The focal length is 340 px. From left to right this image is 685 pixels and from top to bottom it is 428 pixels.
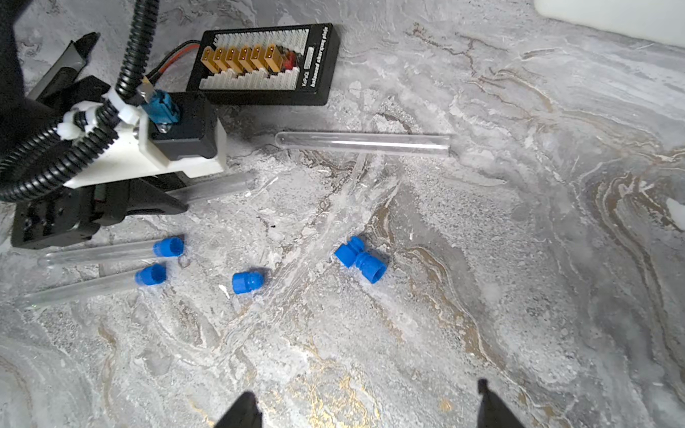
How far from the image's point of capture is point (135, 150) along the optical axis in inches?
8.85

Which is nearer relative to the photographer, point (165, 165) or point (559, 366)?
point (559, 366)

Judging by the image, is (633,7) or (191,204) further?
(191,204)

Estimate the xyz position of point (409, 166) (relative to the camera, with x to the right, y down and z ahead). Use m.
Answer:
(0.053, -0.035, 0.267)

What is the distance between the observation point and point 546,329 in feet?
0.67

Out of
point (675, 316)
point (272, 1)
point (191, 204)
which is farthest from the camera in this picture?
point (272, 1)

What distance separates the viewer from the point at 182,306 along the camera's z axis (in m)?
0.30

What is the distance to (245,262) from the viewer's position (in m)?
0.29

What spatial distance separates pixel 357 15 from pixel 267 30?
8.7 centimetres

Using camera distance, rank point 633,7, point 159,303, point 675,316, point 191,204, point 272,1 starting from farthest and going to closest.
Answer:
1. point 272,1
2. point 191,204
3. point 159,303
4. point 633,7
5. point 675,316

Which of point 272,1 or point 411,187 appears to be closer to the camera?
point 411,187

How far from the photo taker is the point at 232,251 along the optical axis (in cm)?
29.9

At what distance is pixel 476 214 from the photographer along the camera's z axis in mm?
238

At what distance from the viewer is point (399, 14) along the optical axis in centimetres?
31.4

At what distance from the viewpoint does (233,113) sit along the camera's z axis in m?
0.34

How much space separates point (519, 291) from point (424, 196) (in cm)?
9.0

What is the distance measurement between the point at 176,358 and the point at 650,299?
340 millimetres

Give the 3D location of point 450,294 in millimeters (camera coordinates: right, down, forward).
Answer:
(75, 52, 229)

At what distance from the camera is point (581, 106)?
0.23 m

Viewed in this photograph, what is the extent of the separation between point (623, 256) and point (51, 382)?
0.46m

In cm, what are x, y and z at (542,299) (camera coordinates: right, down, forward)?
(13.0, 5.2, 20.9)

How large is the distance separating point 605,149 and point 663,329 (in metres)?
0.11
